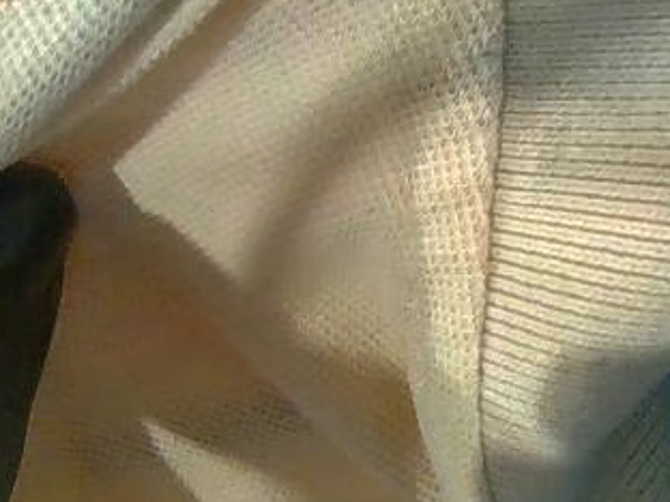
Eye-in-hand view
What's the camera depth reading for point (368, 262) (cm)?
approximately 9.0 centimeters
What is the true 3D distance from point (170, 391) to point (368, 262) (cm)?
approximately 3.8 centimeters
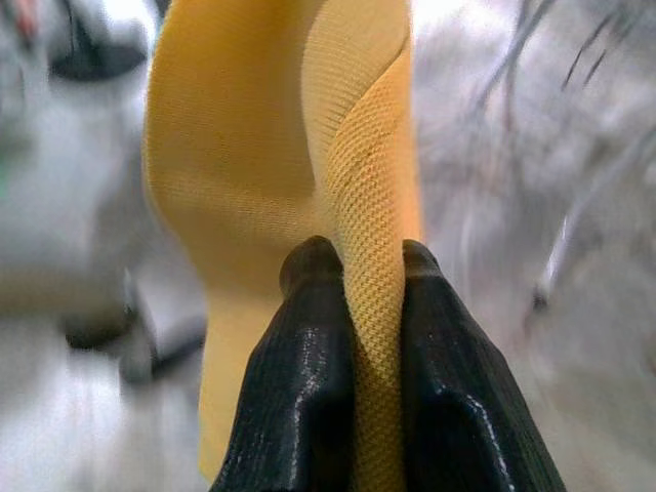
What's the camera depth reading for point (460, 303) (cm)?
approximately 6.3 centimeters
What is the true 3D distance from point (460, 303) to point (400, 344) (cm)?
approximately 1.1 centimeters
